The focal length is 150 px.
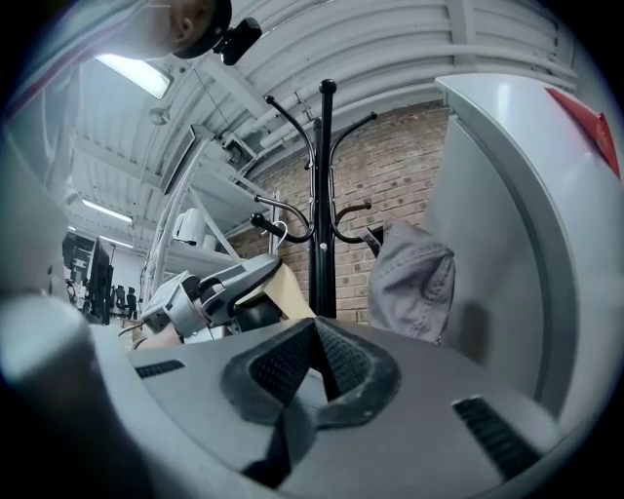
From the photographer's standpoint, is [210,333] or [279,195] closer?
[210,333]

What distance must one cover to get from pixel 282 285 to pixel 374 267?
4.80 inches

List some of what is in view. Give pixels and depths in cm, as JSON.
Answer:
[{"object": "grey garment", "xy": [414, 279], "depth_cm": 15.1}, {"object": "rack", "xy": [323, 214], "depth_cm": 27.3}]

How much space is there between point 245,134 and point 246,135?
0.03m

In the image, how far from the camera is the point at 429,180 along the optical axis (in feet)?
2.04

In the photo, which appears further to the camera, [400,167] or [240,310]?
[400,167]

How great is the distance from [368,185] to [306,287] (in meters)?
0.70

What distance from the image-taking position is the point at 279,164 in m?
1.33

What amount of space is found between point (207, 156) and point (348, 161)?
86.5 centimetres

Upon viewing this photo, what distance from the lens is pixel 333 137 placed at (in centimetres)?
106.1

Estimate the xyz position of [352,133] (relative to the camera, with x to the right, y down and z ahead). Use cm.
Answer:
(31.0, -90.8, 97.1)

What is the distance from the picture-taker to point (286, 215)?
3.523 feet

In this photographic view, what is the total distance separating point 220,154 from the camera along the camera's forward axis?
3.867 ft

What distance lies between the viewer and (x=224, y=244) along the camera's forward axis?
63.6 cm

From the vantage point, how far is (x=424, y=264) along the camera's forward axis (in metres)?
0.15

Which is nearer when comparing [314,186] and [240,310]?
[240,310]

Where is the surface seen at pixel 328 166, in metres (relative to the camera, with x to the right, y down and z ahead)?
(0.025, -0.135, 0.224)

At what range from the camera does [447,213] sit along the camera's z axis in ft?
0.92
